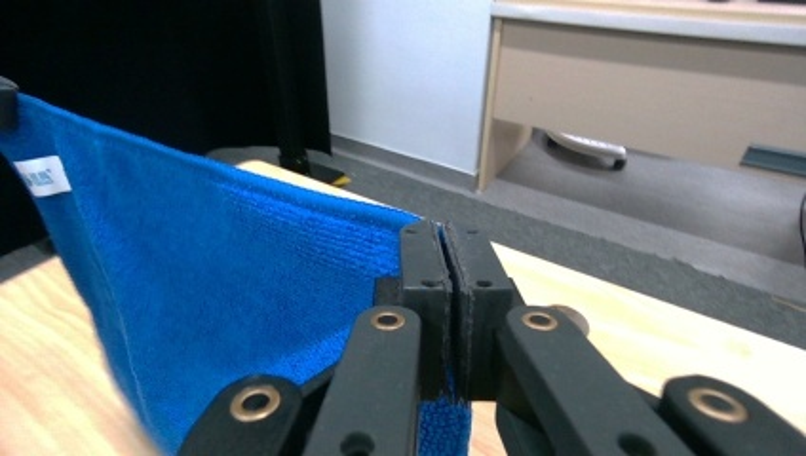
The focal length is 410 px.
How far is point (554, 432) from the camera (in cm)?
5.2
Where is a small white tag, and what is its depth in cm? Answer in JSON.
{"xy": [40, 171], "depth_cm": 20.8}
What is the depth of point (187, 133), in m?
1.586
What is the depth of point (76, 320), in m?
0.422
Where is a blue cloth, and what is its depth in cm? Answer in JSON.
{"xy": [147, 228], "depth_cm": 18.8}
